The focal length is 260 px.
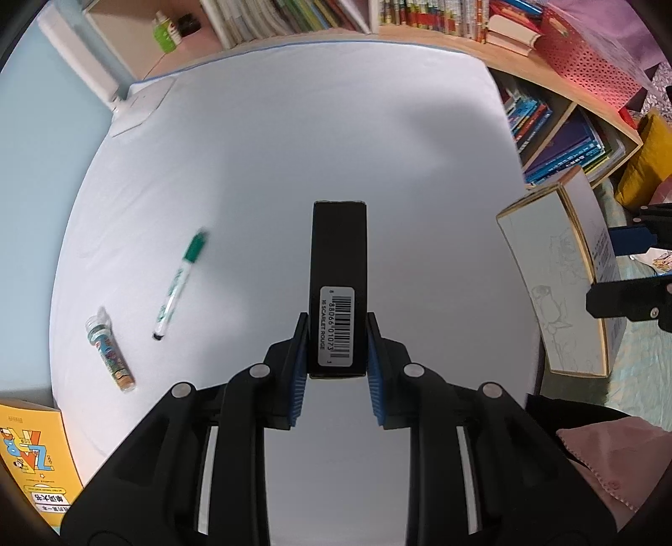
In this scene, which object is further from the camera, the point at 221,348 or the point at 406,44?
the point at 406,44

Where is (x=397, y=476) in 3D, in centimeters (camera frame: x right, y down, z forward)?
(4.8, 17.0, 14.9)

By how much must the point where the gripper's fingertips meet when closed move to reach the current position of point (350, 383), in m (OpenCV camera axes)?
(0.009, 0.053, 0.042)

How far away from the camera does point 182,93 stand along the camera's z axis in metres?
0.285

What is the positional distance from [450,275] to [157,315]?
0.262 metres

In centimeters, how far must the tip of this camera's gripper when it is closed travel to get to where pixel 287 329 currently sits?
6.9

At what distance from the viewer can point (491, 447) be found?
4.2cm

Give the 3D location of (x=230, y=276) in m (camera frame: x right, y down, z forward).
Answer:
(-0.088, 0.012, 0.201)

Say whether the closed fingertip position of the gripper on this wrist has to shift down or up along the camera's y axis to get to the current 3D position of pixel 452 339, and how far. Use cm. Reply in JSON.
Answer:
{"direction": "down", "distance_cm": 2.3}

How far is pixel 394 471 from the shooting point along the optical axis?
150 mm

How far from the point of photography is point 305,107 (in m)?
0.240

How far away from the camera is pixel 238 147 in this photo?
23.5 cm

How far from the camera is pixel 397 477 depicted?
5.85 inches

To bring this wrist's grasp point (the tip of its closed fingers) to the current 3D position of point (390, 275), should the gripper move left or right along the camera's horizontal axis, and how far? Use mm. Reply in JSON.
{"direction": "right", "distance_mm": 40}

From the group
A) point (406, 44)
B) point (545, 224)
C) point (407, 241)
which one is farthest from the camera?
point (406, 44)

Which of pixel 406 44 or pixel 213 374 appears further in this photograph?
pixel 406 44

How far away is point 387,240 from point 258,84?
259 mm

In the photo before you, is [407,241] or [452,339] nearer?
[452,339]

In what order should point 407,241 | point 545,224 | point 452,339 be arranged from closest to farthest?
1. point 545,224
2. point 452,339
3. point 407,241

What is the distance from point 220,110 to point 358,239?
278 mm

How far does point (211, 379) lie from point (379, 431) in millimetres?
141

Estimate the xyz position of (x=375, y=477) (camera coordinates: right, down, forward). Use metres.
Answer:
(0.030, 0.170, 0.150)

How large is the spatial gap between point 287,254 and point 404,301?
96mm

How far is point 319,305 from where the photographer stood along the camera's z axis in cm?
10.0

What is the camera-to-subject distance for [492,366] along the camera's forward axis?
164 mm

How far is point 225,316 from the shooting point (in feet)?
0.635

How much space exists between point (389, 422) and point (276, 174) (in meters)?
0.212
